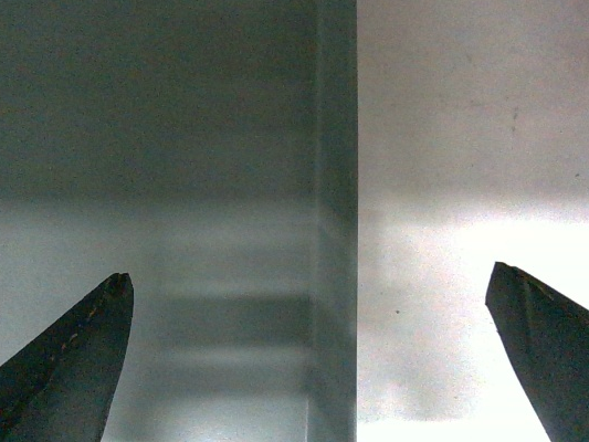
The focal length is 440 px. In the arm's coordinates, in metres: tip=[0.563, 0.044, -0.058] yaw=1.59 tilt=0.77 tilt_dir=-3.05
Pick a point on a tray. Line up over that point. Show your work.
Tray: at (127, 79)
Going straight down, the gripper lands at: (304, 285)
Error right in the picture ≈ -0.052 m
Error up in the picture ≈ 0.059 m
Picture right, in the arm's axes = (cos(yaw), sin(yaw)) = (cos(1.59), sin(1.59)) = (-0.019, 1.000)
Picture up, in the arm's axes = (-sin(yaw), cos(yaw)) = (-1.000, -0.019)
Move = error right × picture right + error up × picture up = -0.052 × (-0.019, 1.000) + 0.059 × (-1.000, -0.019) = (-0.058, -0.053) m
Goal = tip + move = (0.563, 0.044) + (-0.058, -0.053) = (0.505, -0.009) m
Length of the move = √((-0.058)² + (-0.053)²) = 0.079 m
Lined up before the move (within 0.02 m)? 0.079 ≥ 0.02, so no
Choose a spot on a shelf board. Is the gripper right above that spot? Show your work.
Shelf board: at (481, 133)
Going straight down, the gripper lands at: (304, 285)
Error right in the picture ≈ 0.052 m
Error up in the picture ≈ 0.045 m
Picture right, in the arm's axes = (cos(yaw), sin(yaw)) = (cos(1.59), sin(1.59)) = (-0.019, 1.000)
Picture up, in the arm's axes = (-sin(yaw), cos(yaw)) = (-1.000, -0.019)
Move = error right × picture right + error up × picture up = 0.052 × (-0.019, 1.000) + 0.045 × (-1.000, -0.019) = (-0.046, 0.051) m
Goal = tip + move = (0.563, 0.044) + (-0.046, 0.051) = (0.517, 0.095) m
Length of the move = √((-0.046)² + 0.051²) = 0.069 m
Lined up (within 0.02 m)? 0.069 ≥ 0.02, so no
